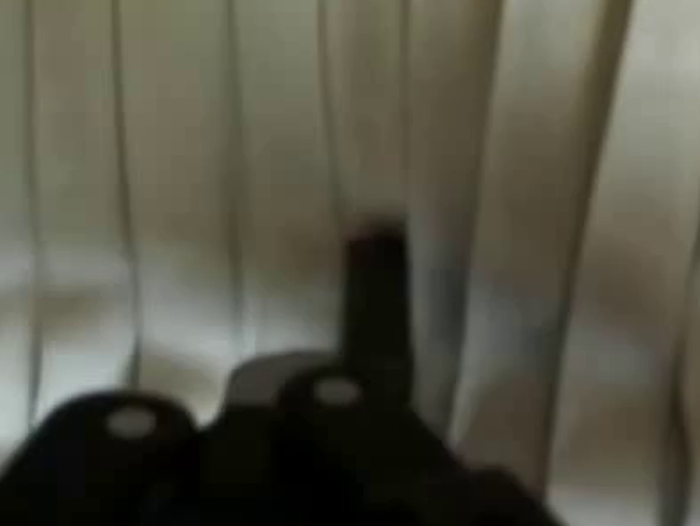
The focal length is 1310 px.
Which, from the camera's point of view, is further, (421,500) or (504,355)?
(504,355)

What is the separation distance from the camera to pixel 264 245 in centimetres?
16.3

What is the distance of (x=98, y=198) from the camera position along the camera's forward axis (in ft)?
0.544

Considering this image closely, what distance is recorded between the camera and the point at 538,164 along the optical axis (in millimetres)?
151

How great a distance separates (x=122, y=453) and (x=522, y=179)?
0.062 meters

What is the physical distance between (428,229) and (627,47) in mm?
32

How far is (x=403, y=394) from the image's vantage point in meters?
0.125

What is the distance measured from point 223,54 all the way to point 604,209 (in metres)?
0.050

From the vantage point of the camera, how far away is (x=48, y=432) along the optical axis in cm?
11.6

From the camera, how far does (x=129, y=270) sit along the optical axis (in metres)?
0.167

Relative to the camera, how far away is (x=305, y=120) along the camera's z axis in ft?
0.521

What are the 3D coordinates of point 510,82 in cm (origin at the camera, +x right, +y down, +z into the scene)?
(1.9, -2.1, 15.0)

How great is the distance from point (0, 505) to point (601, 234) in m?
0.075

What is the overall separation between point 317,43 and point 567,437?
55mm

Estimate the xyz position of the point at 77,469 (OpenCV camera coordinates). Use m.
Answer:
(-0.023, 0.017, 0.111)

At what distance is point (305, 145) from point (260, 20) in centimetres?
1.6

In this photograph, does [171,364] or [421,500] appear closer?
[421,500]

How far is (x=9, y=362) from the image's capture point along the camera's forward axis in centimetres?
17.3

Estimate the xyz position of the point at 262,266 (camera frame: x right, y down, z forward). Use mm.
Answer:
(-11, 0, 164)

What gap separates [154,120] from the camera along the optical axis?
0.163 metres

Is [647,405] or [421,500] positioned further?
[647,405]
